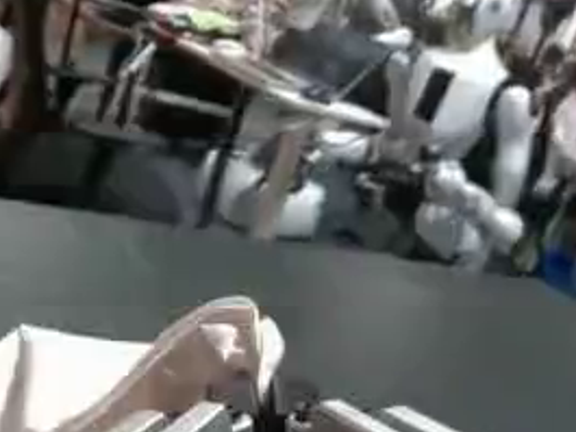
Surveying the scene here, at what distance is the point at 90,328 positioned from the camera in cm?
45.5

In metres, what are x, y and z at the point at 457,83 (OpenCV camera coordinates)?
(0.475, -0.376, 2.077)

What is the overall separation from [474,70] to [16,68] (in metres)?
1.251

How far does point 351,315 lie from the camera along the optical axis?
24.14 inches

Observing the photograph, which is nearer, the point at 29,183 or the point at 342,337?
the point at 342,337

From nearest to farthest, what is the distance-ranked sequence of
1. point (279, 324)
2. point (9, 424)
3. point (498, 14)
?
point (9, 424) → point (279, 324) → point (498, 14)

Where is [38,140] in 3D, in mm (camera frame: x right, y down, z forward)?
(-568, -173, 1585)

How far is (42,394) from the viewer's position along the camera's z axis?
36.6 cm

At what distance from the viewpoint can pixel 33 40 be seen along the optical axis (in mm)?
1570

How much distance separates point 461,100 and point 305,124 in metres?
0.463

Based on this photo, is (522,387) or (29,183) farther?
(29,183)

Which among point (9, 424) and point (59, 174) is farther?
point (59, 174)

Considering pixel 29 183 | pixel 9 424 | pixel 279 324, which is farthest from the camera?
pixel 29 183

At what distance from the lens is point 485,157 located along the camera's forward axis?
2.062m

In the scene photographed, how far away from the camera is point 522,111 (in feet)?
6.552

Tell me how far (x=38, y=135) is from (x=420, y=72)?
1173mm

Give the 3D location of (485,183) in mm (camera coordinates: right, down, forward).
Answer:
(548, -91, 2056)

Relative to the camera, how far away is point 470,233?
2066 mm

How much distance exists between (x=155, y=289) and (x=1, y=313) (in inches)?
5.00

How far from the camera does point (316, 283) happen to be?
0.653 meters

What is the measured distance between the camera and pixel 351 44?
2.098m

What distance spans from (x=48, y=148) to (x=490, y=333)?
3.941ft

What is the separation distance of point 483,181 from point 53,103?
1183mm
